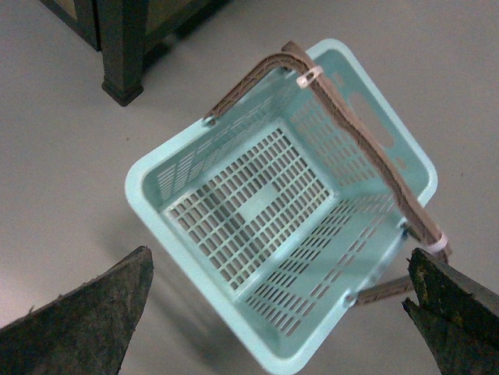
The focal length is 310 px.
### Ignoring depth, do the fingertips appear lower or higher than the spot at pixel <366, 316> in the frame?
higher

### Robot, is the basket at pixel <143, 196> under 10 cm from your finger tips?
no

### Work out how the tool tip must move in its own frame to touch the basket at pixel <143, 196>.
11.4 cm left; 9.1 cm down; 19.1 cm forward

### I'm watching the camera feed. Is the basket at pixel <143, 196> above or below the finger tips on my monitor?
above

